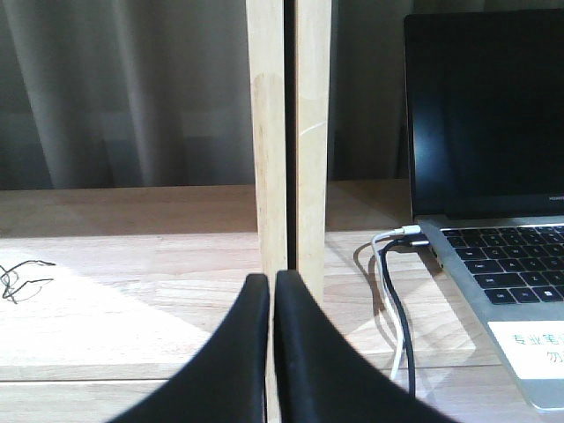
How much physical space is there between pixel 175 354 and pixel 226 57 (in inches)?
16.69

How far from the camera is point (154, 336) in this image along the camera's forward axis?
0.337 meters

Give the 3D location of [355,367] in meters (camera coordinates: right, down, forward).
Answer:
(0.014, 0.029, 0.073)

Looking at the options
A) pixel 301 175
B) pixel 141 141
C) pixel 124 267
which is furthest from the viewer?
pixel 141 141

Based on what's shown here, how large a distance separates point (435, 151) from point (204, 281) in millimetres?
274

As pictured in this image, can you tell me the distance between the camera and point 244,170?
2.229 feet

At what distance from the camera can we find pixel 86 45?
0.593 m

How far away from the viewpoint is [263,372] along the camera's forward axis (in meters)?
0.072

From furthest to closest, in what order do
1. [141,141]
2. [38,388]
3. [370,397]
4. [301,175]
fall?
[141,141] → [38,388] → [301,175] → [370,397]

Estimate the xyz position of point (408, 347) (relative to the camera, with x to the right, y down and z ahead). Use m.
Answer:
(0.098, 0.111, 0.315)

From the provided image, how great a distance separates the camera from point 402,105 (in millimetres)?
613

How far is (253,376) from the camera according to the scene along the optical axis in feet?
0.231

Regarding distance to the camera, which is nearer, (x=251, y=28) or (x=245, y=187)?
(x=251, y=28)

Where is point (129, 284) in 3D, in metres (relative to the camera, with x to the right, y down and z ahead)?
(-0.127, 0.082, 0.395)

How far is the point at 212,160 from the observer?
67.4cm

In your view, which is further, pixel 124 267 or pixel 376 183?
pixel 376 183

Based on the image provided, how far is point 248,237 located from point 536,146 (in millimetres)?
319

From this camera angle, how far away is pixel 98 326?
34.8 cm

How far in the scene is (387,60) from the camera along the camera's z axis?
0.587m

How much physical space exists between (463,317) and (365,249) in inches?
4.48

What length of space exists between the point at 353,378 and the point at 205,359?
0.025m

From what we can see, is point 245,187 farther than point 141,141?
No

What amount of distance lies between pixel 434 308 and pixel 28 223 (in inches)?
17.40
